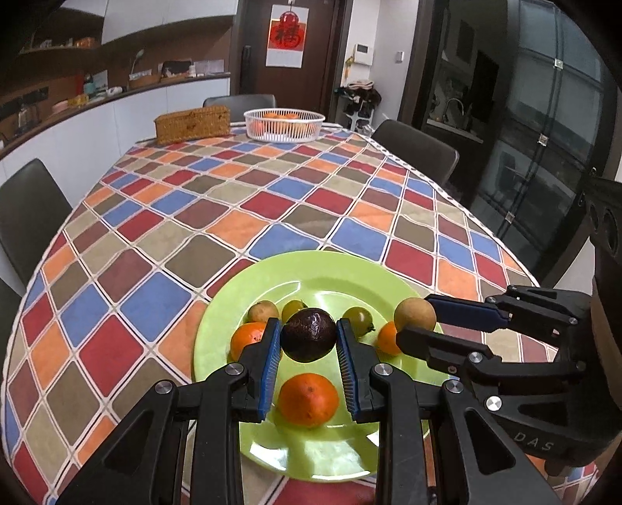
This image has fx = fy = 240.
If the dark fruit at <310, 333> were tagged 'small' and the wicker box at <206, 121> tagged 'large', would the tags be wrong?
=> No
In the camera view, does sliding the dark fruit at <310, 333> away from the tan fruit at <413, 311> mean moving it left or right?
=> Left
